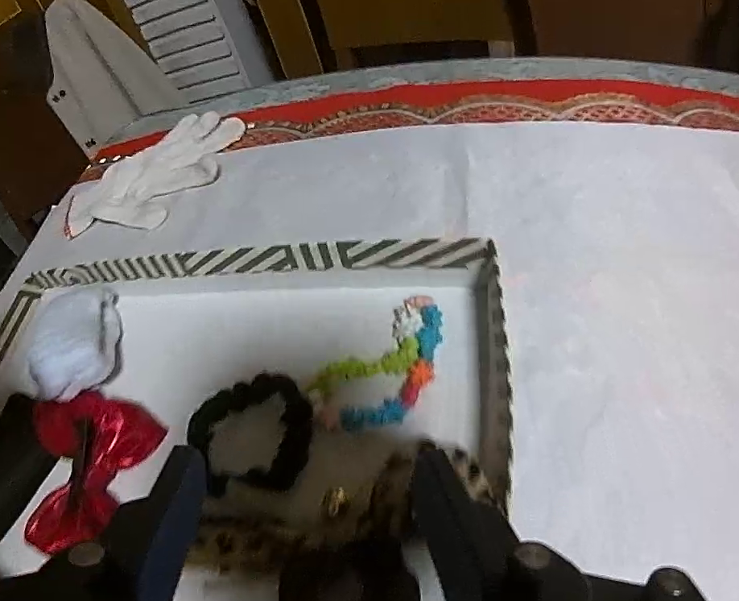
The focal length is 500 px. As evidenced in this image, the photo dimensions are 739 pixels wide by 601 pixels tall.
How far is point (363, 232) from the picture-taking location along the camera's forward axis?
0.317m

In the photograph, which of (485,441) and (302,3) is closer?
(485,441)

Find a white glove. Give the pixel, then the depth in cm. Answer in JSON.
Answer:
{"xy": [154, 176], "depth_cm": 40.7}

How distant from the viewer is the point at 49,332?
253 millimetres

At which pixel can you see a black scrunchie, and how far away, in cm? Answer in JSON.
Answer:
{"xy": [254, 434], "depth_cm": 23.7}

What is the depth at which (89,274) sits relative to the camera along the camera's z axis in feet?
1.002

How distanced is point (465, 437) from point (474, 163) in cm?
20.6

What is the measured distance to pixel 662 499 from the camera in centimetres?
18.1

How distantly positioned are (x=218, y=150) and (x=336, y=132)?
11.1 centimetres

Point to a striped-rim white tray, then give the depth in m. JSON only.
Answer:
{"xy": [262, 259], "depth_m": 0.273}

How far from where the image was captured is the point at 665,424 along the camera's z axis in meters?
0.202

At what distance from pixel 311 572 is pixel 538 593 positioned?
13.2 cm

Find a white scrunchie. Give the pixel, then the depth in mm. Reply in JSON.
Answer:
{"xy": [73, 346], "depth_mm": 244}

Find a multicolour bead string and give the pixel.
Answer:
[391, 366]

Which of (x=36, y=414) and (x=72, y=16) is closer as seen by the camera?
(x=36, y=414)

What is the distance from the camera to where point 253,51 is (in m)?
1.014

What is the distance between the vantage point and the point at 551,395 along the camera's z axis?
22.4cm

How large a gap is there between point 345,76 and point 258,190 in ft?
0.616

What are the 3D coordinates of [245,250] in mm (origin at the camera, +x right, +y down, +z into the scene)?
(-69, -28, 270)

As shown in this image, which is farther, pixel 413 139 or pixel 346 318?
pixel 413 139

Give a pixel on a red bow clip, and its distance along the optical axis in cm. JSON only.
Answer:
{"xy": [93, 466], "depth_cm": 22.1}

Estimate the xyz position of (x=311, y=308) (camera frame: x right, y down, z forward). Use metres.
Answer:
(-0.033, 0.004, 0.280)

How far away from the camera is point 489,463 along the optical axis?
19.3 centimetres
